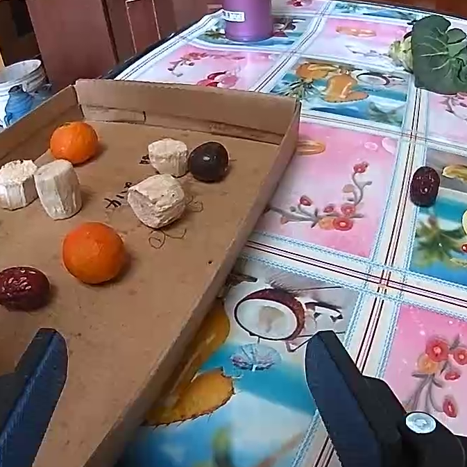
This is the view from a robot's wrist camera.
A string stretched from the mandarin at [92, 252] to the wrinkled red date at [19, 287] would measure 4.2 cm.
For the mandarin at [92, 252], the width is 3.2 cm.
